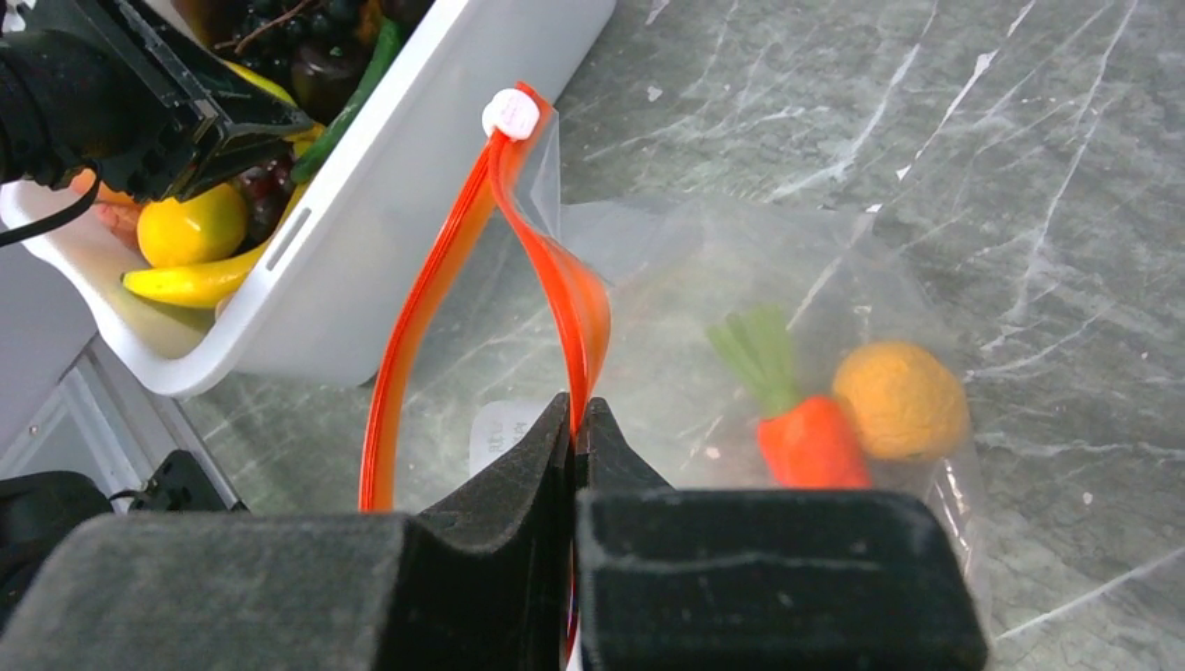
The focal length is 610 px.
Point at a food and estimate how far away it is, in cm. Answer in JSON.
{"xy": [899, 394], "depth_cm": 30.2}
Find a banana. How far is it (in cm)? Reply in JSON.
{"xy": [194, 285], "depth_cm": 37.1}
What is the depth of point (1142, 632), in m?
0.262
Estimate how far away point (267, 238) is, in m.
0.407
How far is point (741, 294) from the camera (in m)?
0.372
